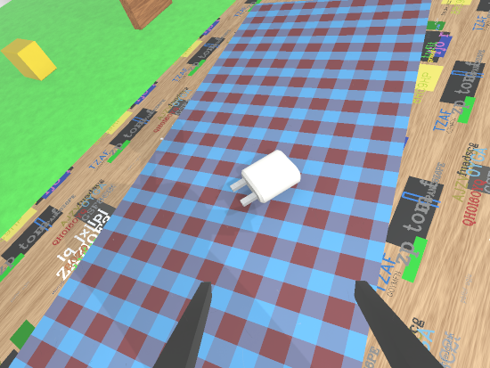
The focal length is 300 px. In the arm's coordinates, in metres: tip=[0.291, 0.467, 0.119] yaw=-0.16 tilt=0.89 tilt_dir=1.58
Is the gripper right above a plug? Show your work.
Plug: pixel (267, 177)
Where the gripper would land if lowered vertically: (304, 338)
Offset right in the image ~ -0.020 m
Offset up in the image ~ 0.139 m
Image right, in the arm's axes = (cos(yaw), sin(yaw)) = (cos(-0.16), sin(-0.16)) = (0.987, -0.159)
Image up, in the arm's axes = (-sin(yaw), cos(yaw)) = (0.159, 0.987)
Move = offset right * image right + offset up * image up = -0.020 * (0.987, -0.159) + 0.139 * (0.159, 0.987) = (0.002, 0.140) m
New position = tip + move = (0.291, 0.467) + (0.002, 0.140) = (0.293, 0.607) m
Distance to move = sqrt(0.002**2 + 0.140**2) = 0.140 m
Lined up (within 0.02 m)? 0.140 >= 0.02, so no
